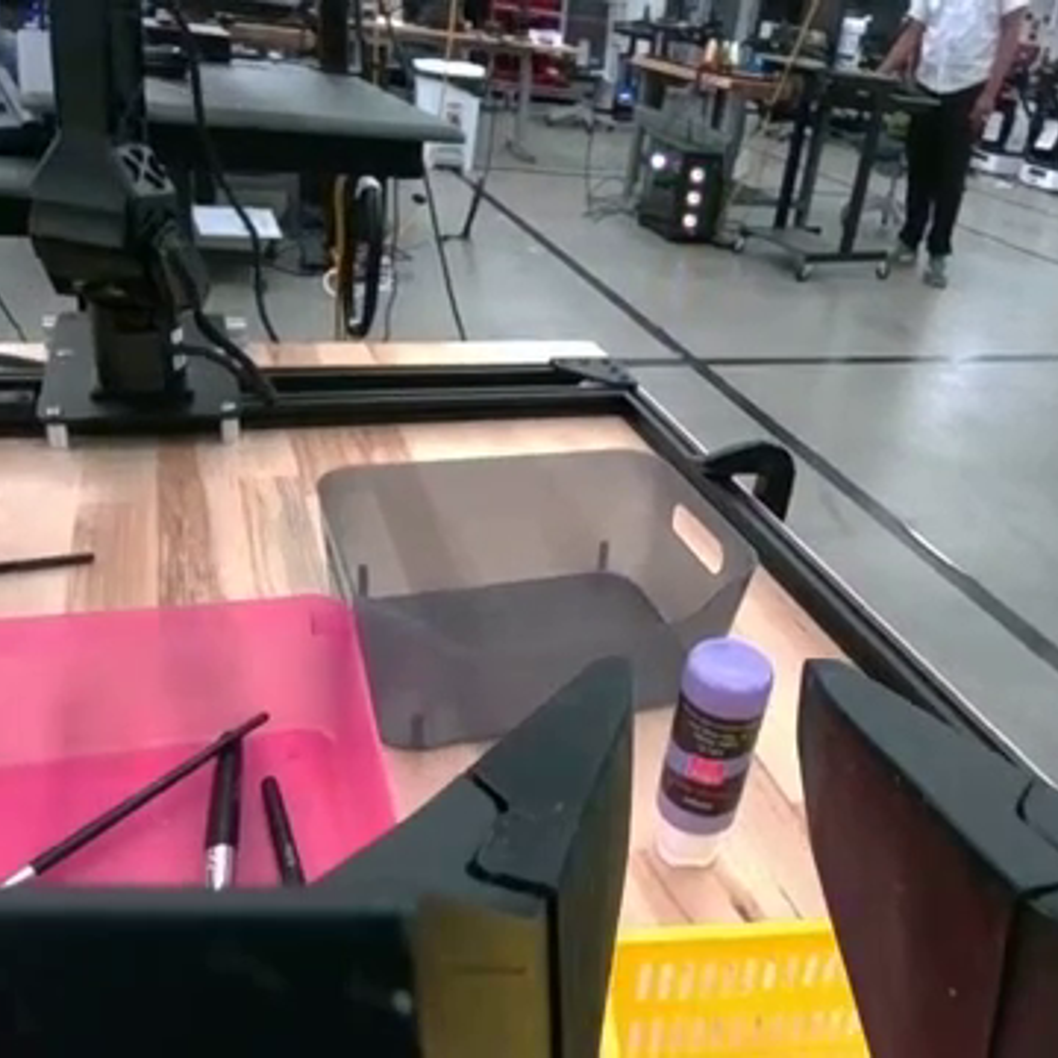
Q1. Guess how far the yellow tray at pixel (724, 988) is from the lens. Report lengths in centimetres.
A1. 31.1 centimetres.

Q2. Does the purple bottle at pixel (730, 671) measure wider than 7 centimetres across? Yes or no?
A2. No.

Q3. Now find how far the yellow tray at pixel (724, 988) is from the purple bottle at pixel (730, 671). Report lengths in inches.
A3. 4.2 inches.

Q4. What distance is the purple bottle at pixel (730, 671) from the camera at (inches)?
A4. 14.1 inches.

